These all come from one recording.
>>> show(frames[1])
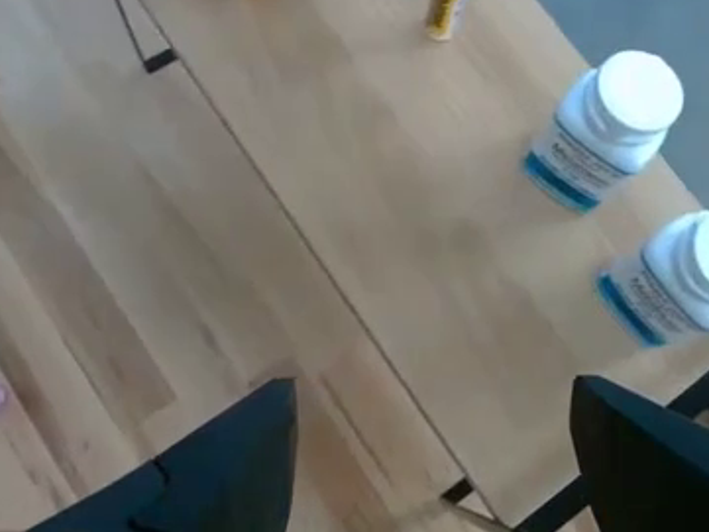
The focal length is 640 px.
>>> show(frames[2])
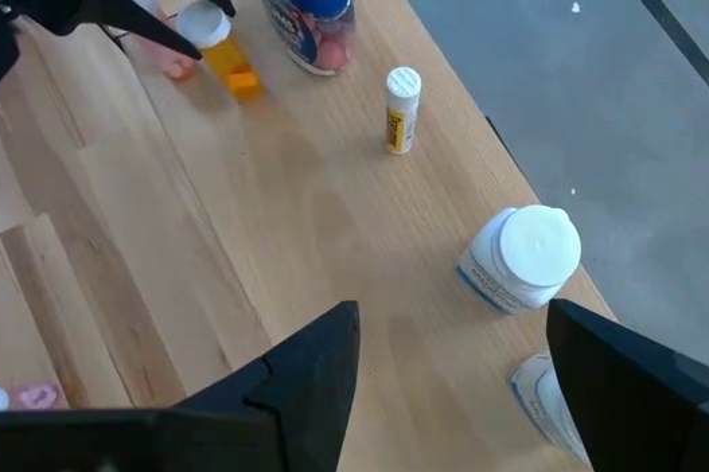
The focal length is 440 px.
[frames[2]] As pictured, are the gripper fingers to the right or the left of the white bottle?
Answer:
Left
